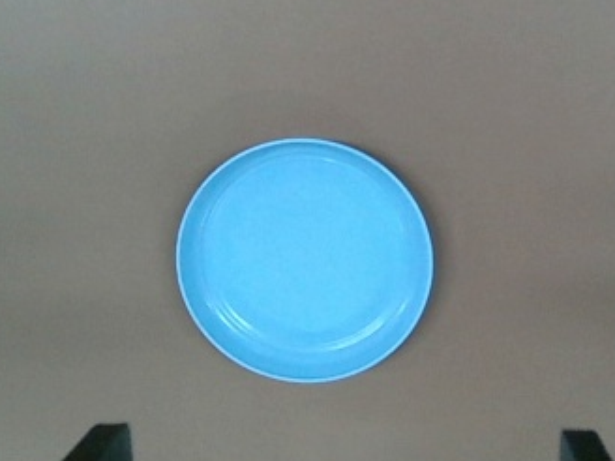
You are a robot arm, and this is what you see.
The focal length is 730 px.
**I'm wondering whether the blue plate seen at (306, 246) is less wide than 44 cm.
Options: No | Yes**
Yes

